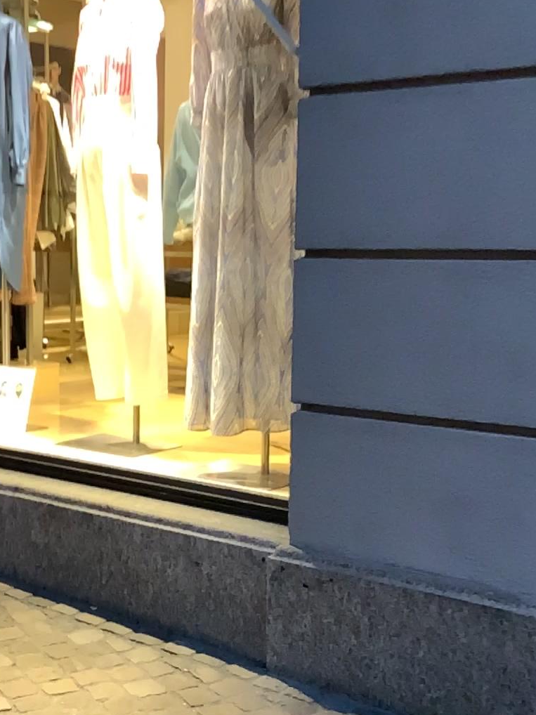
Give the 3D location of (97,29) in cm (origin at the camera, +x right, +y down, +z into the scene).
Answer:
(-59, -114, 390)

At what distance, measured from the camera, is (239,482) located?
3451 mm

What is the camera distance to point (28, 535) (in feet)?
11.8

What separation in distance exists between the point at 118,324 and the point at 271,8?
1218mm

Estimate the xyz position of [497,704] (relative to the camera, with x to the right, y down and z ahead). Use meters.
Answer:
(0.54, 0.83, 2.71)

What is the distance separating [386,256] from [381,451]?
0.49m

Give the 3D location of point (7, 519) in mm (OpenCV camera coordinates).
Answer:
(-862, 538, 3662)

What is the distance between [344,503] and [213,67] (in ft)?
4.81

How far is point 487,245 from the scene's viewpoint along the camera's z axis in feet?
8.74

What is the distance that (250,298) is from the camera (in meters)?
3.55

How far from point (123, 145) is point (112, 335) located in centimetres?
67

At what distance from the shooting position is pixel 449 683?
2.77 metres

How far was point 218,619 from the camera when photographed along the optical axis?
10.4ft

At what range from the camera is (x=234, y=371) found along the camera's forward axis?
3584 millimetres

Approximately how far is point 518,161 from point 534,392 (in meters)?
0.53

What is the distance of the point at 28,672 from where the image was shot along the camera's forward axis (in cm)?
292

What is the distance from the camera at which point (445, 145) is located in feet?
8.86
